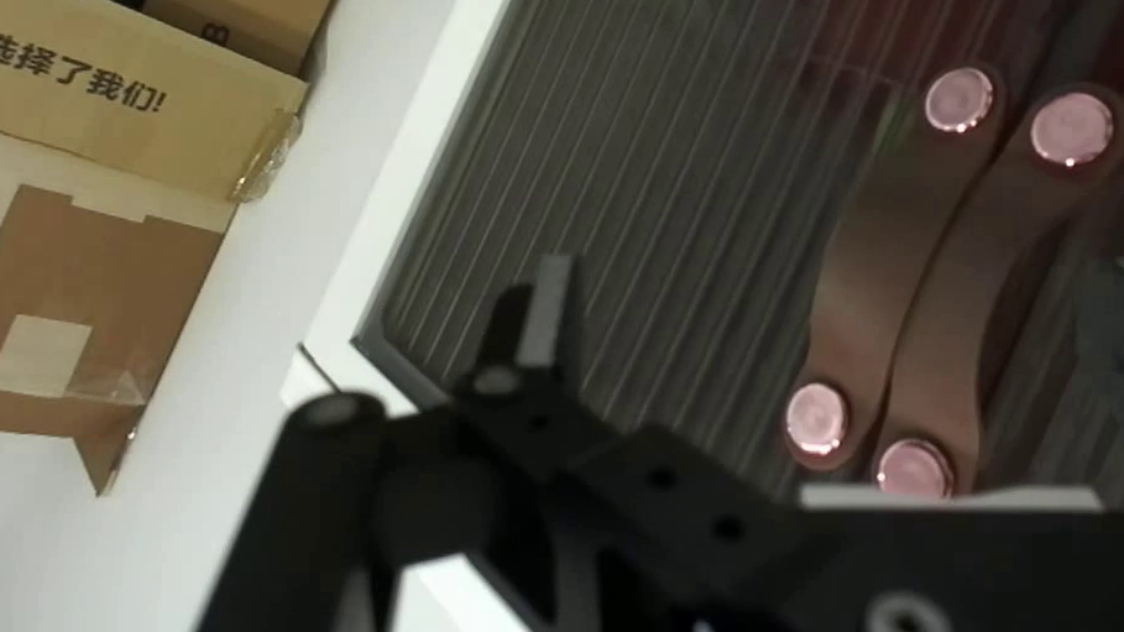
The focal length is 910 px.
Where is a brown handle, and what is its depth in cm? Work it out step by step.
Location: (918, 182)
Endpoints: (797, 460), (968, 67)
Apparent size = √((968 - 797)² + (460 - 67)²) = 429 px
True size ≈ 9.2 cm
Distance = focal length × true size / apparent size = 910 × 9.2 / 429 = 19.5 cm
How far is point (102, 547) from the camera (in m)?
0.97
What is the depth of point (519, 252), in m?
0.28
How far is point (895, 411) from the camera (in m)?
0.18
